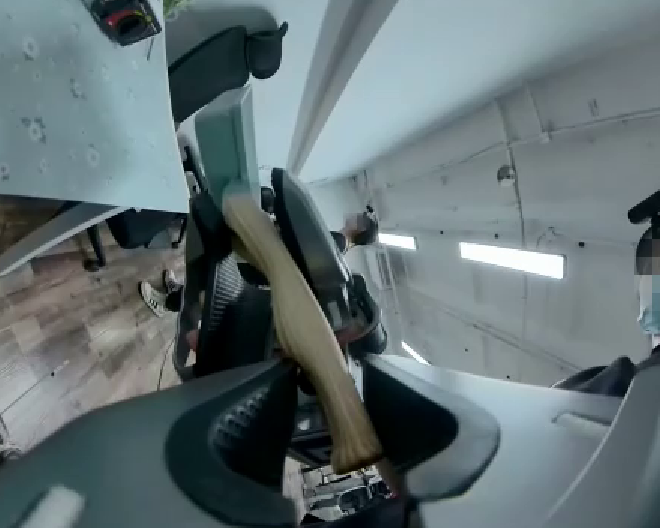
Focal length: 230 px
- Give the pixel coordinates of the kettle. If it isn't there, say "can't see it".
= can't see it
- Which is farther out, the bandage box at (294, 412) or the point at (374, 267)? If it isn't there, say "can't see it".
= can't see it
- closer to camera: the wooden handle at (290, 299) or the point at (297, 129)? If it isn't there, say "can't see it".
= wooden handle at (290, 299)
